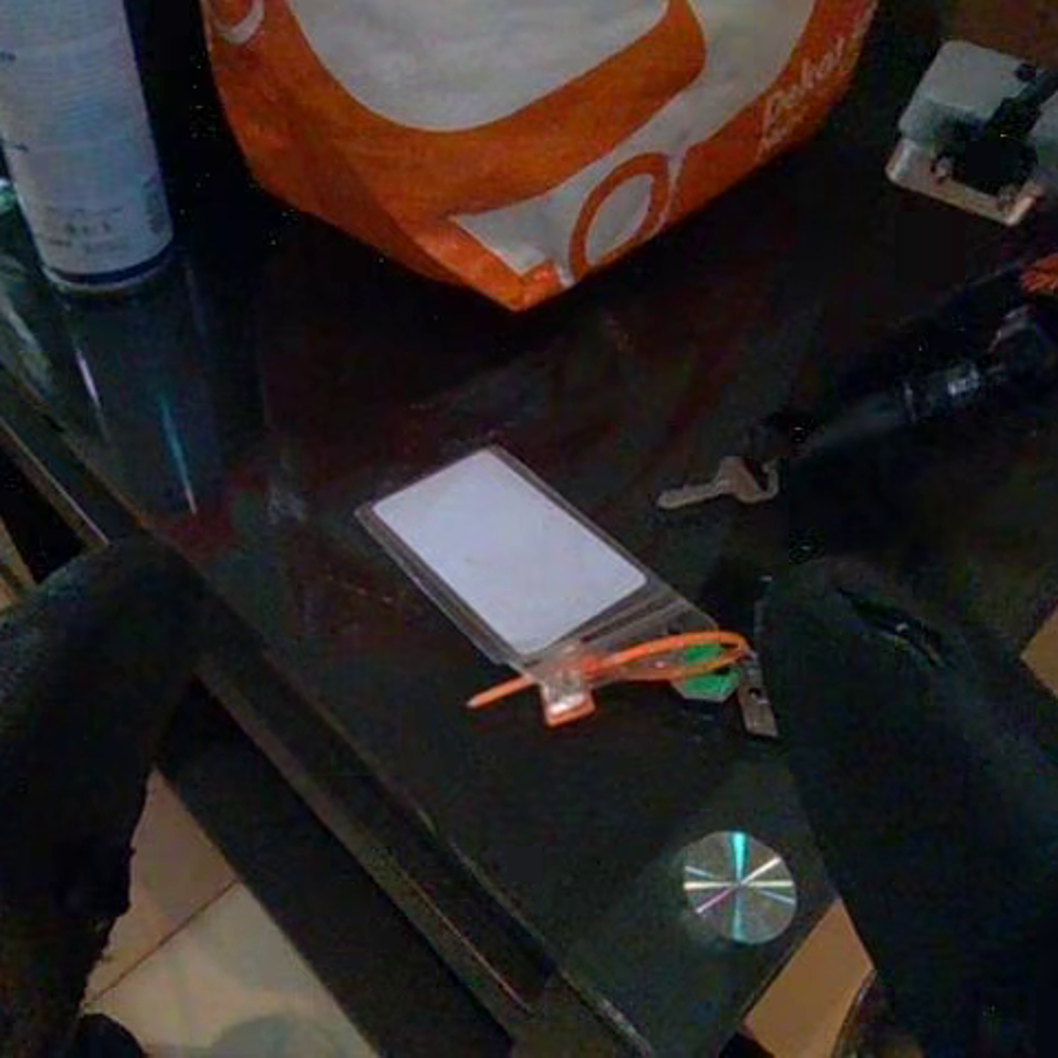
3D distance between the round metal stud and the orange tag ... 6.6 cm
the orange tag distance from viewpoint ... 25.6 cm
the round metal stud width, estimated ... 2.8 cm
